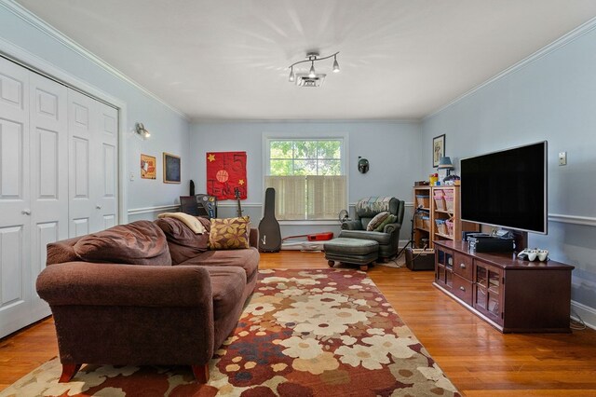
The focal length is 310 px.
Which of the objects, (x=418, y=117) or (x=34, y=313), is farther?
(x=418, y=117)

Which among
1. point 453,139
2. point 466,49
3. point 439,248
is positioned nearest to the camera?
point 466,49

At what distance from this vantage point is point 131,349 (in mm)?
1721

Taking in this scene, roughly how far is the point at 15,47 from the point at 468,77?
4.27 m

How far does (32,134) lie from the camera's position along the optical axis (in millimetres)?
2482

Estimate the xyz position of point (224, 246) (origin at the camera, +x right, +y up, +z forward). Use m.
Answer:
(-0.75, -0.49, 3.22)

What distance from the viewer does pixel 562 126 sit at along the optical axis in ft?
8.93

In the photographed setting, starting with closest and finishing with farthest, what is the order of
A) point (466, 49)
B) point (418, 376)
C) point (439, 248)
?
point (418, 376), point (466, 49), point (439, 248)

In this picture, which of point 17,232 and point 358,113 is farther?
point 358,113

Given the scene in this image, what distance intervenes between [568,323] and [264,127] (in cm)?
496

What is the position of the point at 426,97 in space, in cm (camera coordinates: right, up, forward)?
(182, 142, 441)

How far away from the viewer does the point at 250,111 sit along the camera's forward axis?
17.0 ft

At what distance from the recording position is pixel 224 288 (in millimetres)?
1973

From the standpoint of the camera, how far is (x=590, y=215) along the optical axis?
2.45 meters

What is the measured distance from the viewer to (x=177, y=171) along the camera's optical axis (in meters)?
5.18

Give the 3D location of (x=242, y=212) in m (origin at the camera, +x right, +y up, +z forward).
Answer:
(-1.03, -0.25, 5.84)

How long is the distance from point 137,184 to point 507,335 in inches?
162

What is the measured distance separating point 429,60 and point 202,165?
4.19 meters

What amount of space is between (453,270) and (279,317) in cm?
183

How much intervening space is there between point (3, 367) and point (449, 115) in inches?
216

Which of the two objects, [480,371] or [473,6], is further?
[473,6]

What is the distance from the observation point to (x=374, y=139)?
5.83 m

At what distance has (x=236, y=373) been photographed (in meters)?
1.82
